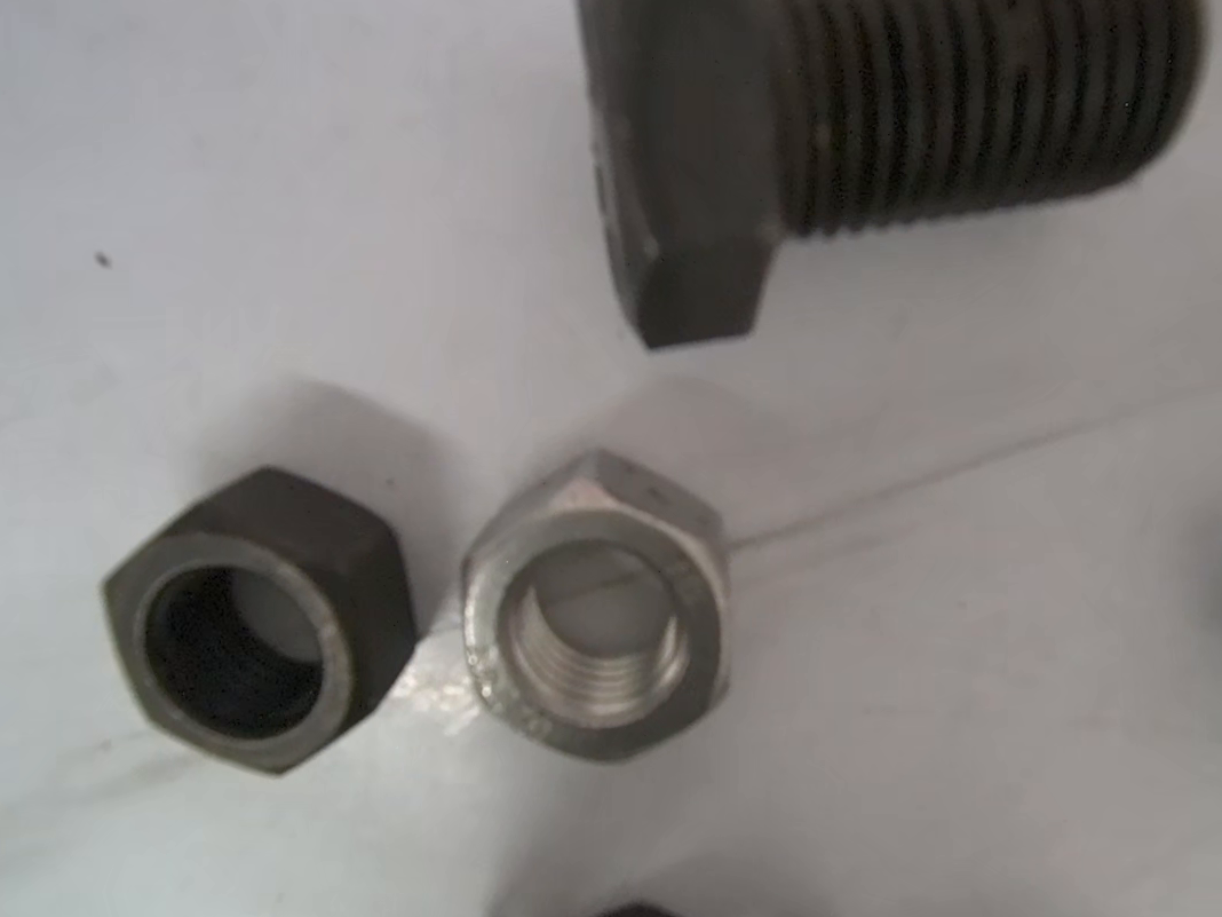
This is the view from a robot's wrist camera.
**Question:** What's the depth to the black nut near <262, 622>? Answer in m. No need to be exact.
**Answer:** 0.08 metres

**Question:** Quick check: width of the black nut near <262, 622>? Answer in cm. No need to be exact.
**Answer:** 3 centimetres

